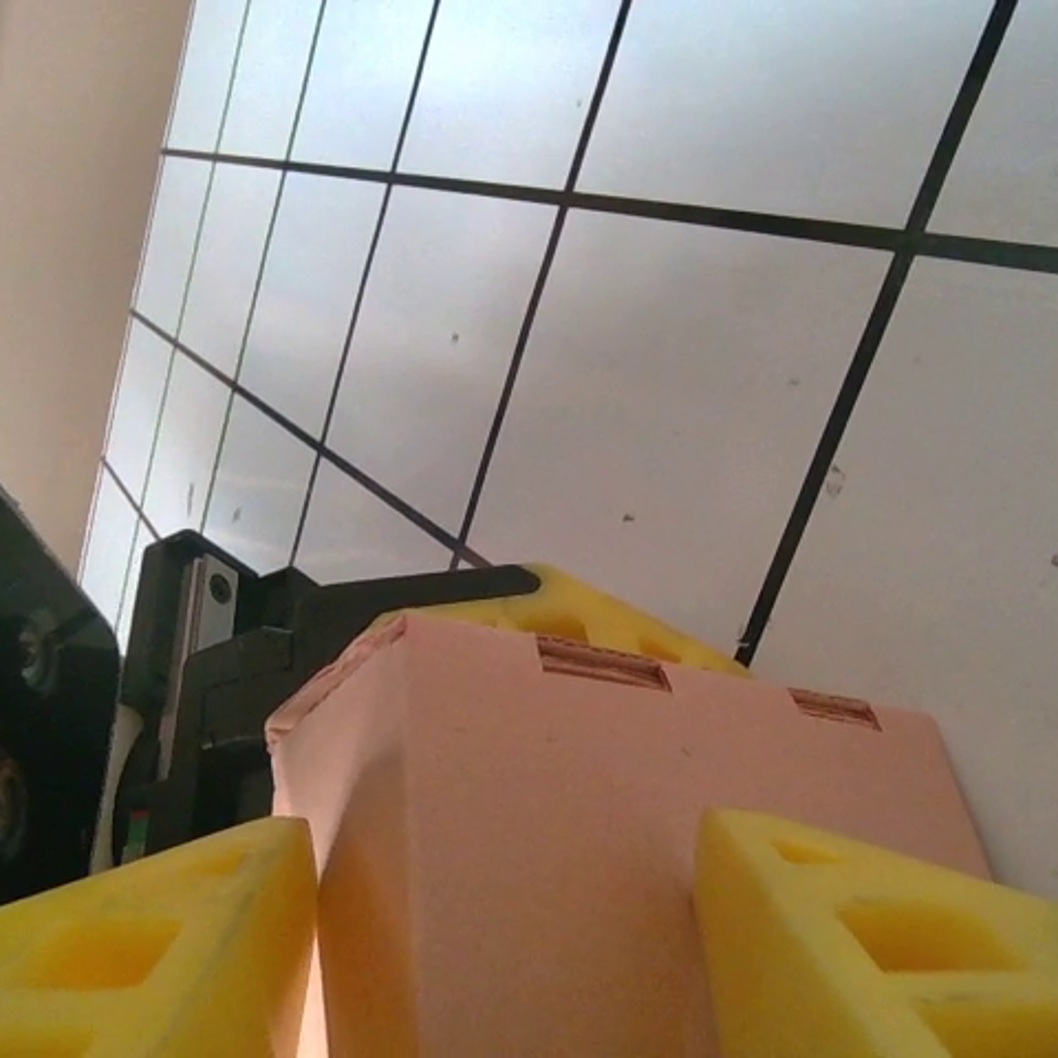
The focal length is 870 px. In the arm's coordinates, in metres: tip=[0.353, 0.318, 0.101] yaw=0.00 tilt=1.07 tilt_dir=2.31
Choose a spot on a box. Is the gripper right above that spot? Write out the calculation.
Box: at (596, 818)
Going straight down, the gripper lands at: (908, 814)
Error right in the picture ≈ 0.009 m (measured in the arm's xy plane; from this camera angle, the point appears left of the landing spot)
Error up in the picture ≈ 0.005 m
Picture right, in the arm's axes = (cos(yaw), sin(yaw)) = (cos(0.00), sin(0.00)) = (1.000, 0.000)
Picture up, in the arm's axes = (-sin(yaw), cos(yaw)) = (0.000, 1.000)
Move = error right × picture right + error up × picture up = 0.009 × (1.000, 0.000) + 0.005 × (0.000, 1.000) = (0.009, 0.005) m
New position = tip + move = (0.353, 0.318) + (0.009, 0.005) = (0.362, 0.323) m
Length of the move = √(0.009² + 0.005²) = 0.010 m
Lined up (within 0.02 m)? 0.010 < 0.02, so yes
